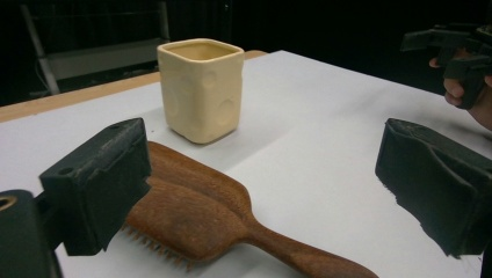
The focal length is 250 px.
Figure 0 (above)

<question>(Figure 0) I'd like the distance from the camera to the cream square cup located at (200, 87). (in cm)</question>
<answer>~27.1 cm</answer>
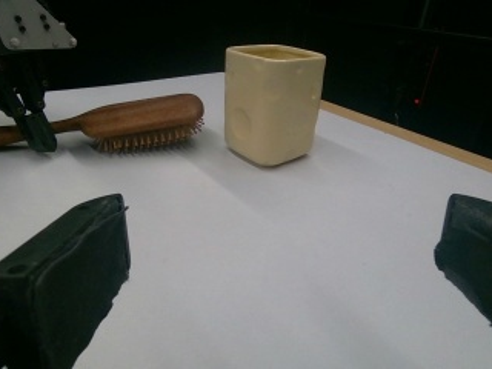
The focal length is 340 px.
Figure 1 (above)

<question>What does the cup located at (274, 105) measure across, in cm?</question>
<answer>~9.7 cm</answer>
